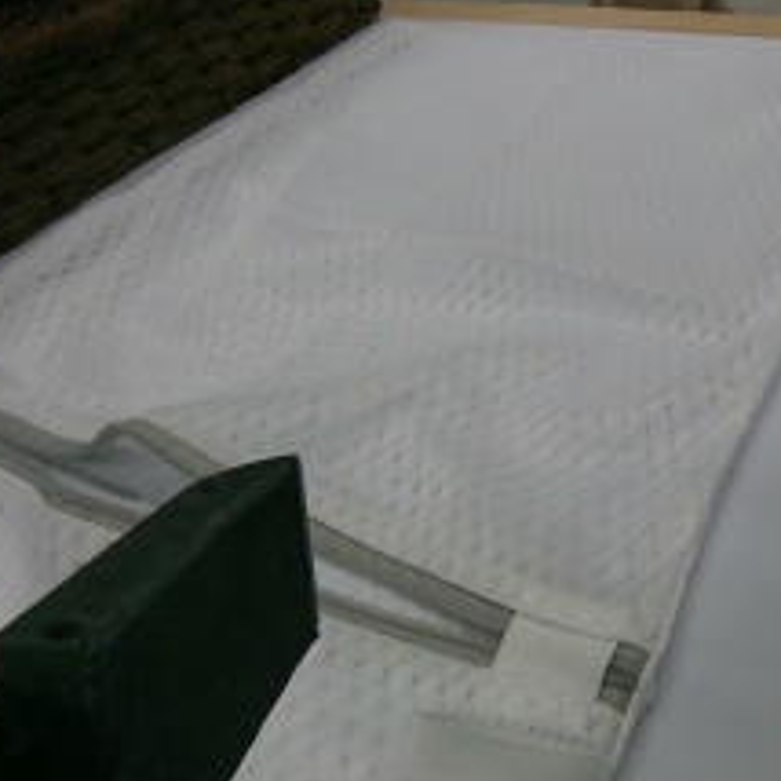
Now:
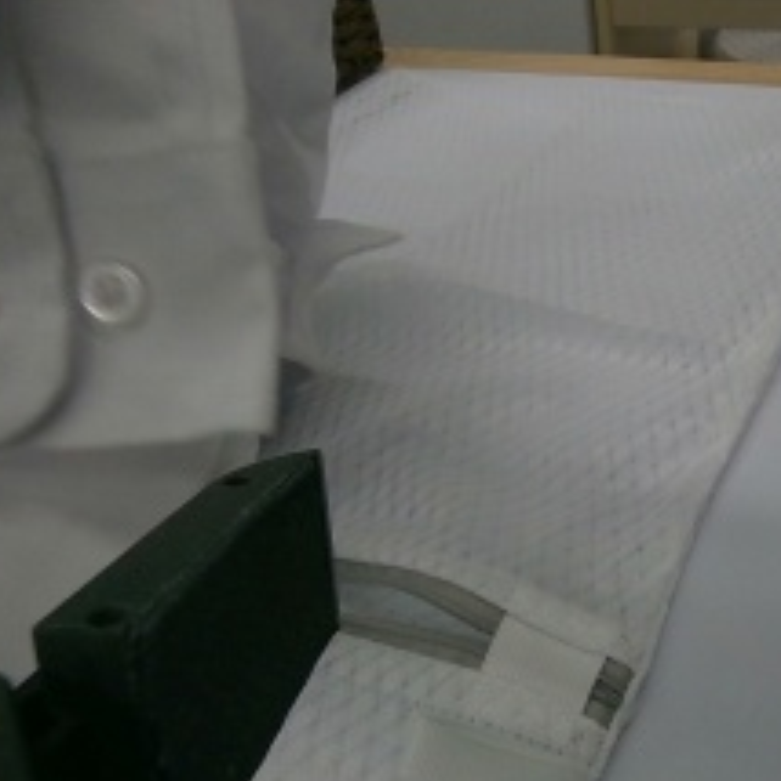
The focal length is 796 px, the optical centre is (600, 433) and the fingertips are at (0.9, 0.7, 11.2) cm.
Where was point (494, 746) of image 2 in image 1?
[507, 740]
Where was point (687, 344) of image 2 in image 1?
[706, 309]
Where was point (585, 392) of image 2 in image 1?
[598, 358]
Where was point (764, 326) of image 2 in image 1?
out of view
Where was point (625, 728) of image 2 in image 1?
[645, 711]
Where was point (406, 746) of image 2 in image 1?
[415, 744]
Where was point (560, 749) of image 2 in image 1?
[574, 739]
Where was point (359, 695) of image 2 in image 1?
[362, 688]
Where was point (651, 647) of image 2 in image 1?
[668, 625]
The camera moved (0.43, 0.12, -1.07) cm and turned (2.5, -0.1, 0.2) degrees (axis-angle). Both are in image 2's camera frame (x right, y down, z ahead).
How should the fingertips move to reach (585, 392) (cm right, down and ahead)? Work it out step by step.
Same point in image 1: (598, 358)
Lens distortion: small
Without the rotation = (598, 358) rotated by (-2.5, 0.1, -0.2) degrees = (599, 393)
Disparity in x = 599 - 585 = 14 px
Pixels from centre = 599 - 600 = -1 px
Depth = (focal length × move right - pixels from centre × move ahead) / disparity = (796 × 0.43 - (-1) × (-1.07)) / 14 = (342.28 - 1.07) / 14 = 341.21 / 14 = 24.4 cm
Right of the camera = (x - centre x) × depth / focal length = (585 - 600) × 24.4 / 796 = -0.5 cm
Down from the camera = (y - centre y) × depth / focal length = (392 - 433) × 24.4 / 796 = -1.3 cm
From the fingertips = (right, down, depth) - fingertips = (-0.5, -1.3, 24.4) - (0.9, 0.7, 11.2) = (-1.4, -2.0, 13.2) cm
If I closed now, would that point be between the fingertips? no
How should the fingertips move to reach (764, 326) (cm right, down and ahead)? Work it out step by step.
Same point in image 1: out of view, so can't triangulate
Depth ≈ 26.2 cm
Right of the camera = (x - centre x) × depth / focal length = (764 - 600) × 26.2 / 796 = 5.4 cm
Down from the camera = (y - centre y) × depth / focal length = (326 - 433) × 26.2 / 796 = -3.5 cm
From the fingertips = (right, down, depth) - fingertips = (5.4, -3.5, 26.2) - (0.9, 0.7, 11.2) = (4.5, -4.2, 15.0) cm
If I closed now, would that point be between the fingertips? no
